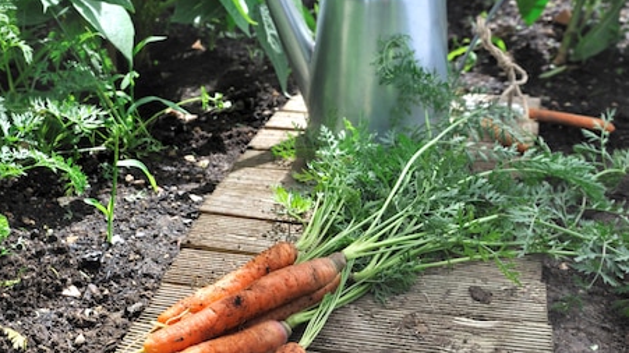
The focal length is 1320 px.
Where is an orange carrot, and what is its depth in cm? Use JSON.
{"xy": [244, 304], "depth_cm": 124.8}
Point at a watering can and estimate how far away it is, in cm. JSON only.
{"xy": [367, 14], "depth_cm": 147.8}
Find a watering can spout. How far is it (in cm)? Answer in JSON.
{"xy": [279, 3], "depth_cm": 156.8}
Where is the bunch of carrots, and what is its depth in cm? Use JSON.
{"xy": [244, 323], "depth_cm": 127.1}
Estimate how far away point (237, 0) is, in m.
1.622
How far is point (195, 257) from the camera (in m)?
1.389
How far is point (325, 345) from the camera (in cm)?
125.5
